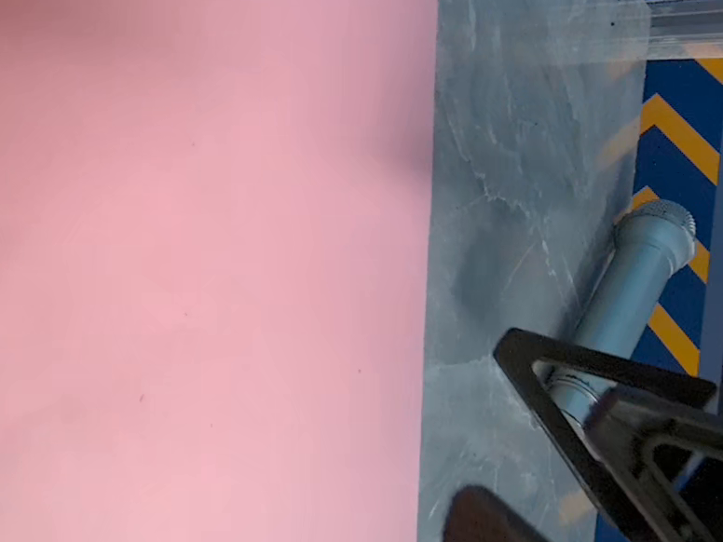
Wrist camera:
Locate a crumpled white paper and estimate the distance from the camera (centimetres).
I don't see a crumpled white paper.
At which pixel can you see the grey microphone, and how far away, in centimetres?
(632, 277), 54 cm
How far from the camera would you say pixel (661, 478) is? Round it.
22 cm
the depth at pixel (18, 92)? Round it.
11 cm
Range to the pink paper near (197, 200)? Round it.
16 cm
